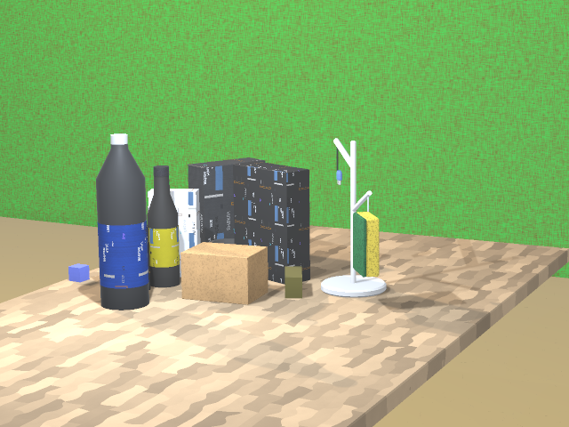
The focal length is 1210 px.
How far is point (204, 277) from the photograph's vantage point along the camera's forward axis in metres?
2.224

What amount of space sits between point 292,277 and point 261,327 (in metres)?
0.207

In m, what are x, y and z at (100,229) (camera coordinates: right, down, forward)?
(-0.328, 0.029, 2.165)

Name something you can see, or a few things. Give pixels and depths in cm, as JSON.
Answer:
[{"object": "box", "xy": [274, 214], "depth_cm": 234.1}]

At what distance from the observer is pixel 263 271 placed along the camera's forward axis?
2261 millimetres

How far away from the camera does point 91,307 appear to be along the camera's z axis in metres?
2.198

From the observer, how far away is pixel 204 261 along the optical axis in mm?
2218

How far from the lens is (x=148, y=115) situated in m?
6.165

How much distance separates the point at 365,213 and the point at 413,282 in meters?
0.251

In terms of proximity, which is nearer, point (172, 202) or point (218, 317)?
point (218, 317)

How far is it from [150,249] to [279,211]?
25.8 cm

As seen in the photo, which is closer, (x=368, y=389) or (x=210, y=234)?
(x=368, y=389)

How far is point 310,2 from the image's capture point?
18.415ft

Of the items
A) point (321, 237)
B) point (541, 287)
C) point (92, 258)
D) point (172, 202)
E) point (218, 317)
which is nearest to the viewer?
point (218, 317)

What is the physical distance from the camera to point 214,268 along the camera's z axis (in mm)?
2212

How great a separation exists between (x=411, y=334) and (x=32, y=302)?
0.716m

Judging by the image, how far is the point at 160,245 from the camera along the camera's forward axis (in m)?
2.317

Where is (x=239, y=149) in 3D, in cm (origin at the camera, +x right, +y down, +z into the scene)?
(-22.0, -31.6, 593.7)
